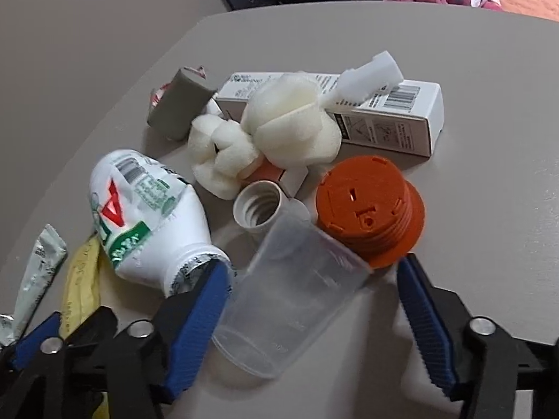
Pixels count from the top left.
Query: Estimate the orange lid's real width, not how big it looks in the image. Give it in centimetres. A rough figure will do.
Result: 4
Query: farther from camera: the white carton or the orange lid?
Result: white carton
